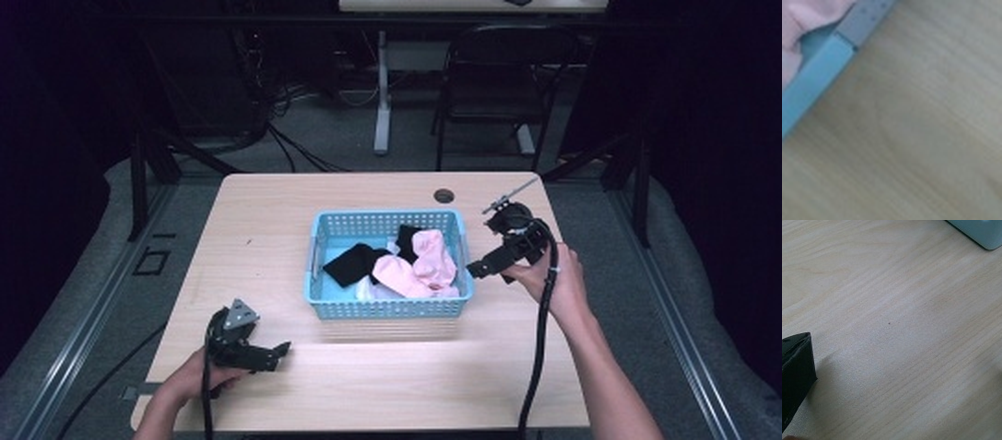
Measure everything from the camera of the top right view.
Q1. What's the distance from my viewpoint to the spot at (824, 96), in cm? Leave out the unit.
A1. 25.3

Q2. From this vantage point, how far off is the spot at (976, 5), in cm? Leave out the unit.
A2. 27.1

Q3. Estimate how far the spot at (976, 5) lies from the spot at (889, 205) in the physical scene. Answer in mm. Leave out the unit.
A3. 115

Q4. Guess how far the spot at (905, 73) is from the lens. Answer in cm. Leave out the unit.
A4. 26.1

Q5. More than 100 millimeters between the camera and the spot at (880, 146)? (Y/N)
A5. Y

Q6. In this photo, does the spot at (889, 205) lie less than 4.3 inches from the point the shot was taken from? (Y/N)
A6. N

